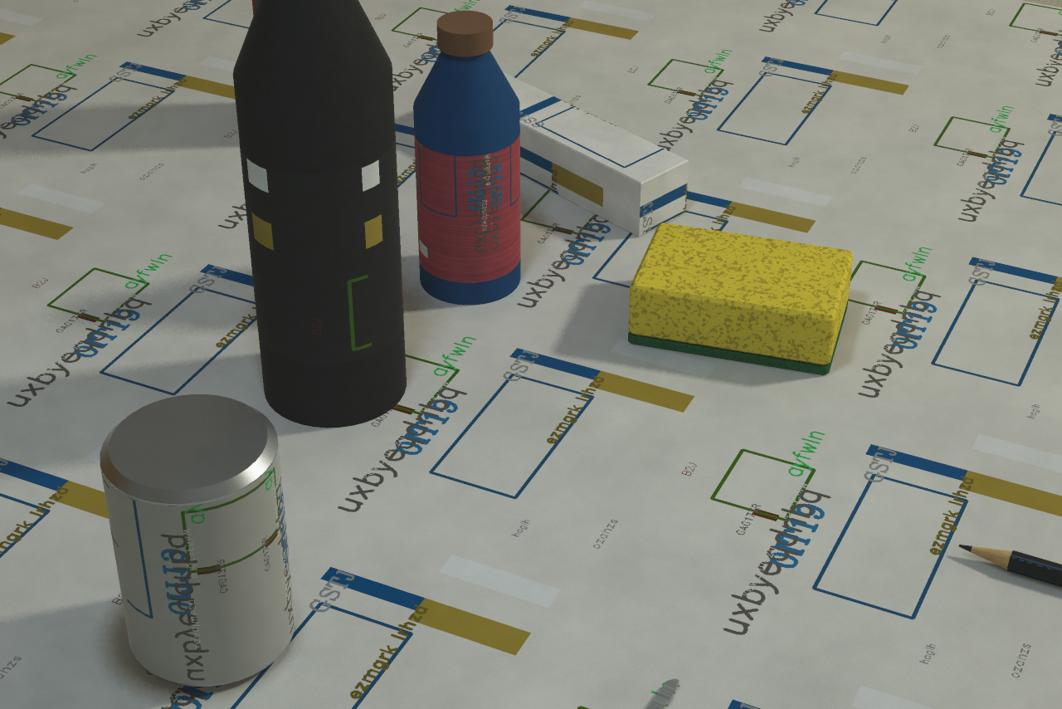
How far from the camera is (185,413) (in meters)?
0.81

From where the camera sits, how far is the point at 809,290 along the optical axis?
102.1 cm

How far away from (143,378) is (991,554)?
0.45 metres

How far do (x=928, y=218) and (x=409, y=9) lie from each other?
0.45 metres

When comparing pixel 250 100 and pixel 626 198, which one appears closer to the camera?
pixel 250 100

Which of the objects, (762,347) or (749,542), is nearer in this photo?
(749,542)

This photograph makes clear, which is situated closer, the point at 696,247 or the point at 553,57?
the point at 696,247

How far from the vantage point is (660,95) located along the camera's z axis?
1293mm

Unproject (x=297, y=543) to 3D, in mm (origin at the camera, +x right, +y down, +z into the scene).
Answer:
(-112, 90, 908)

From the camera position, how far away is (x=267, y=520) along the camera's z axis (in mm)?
796

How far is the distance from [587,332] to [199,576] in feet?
1.09

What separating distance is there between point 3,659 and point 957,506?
457mm

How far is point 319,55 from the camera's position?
87.4cm

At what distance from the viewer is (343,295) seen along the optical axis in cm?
93.9

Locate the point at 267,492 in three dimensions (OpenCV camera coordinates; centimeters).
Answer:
(-11.0, 5.7, 78.9)

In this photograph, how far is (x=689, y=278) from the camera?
40.59 inches

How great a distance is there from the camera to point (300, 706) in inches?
32.24

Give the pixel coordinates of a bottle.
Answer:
(467,168)

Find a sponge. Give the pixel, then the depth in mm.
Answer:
(740,298), 1015 mm
